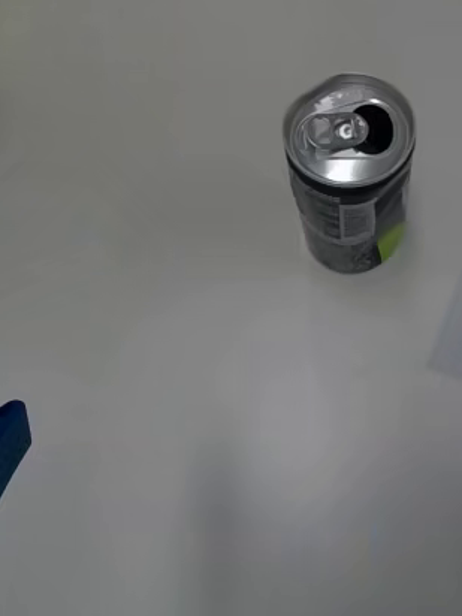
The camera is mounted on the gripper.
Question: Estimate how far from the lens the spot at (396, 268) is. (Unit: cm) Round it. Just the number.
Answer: 31

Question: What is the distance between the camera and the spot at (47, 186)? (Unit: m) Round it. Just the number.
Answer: 0.37

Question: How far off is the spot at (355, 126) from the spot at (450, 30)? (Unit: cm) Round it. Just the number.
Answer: 18

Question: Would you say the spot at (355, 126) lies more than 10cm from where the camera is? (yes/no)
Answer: yes

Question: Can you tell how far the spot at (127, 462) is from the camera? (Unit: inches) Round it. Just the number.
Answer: 12

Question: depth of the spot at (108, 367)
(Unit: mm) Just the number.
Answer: 327

